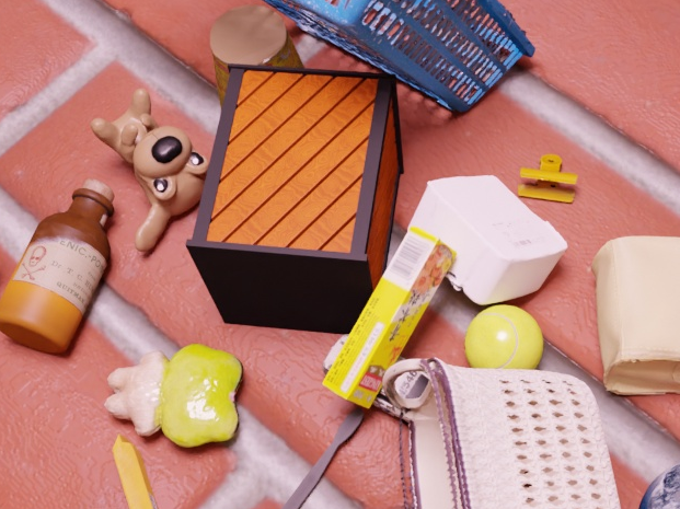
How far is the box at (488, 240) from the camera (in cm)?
86.1
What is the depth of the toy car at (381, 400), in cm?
84.2
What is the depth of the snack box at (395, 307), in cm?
80.4
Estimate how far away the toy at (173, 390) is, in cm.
84.8
